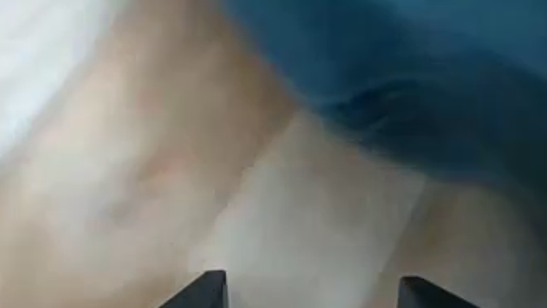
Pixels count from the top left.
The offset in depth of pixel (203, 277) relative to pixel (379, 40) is -0.038m.
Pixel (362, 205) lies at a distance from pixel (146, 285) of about 0.062m.
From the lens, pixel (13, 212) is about 0.099m away.
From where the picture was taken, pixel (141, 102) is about 0.114m away.
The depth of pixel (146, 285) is 0.111m.
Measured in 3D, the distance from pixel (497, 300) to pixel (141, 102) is 0.126m.
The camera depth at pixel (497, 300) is 0.165m.
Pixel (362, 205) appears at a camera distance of 0.143m.
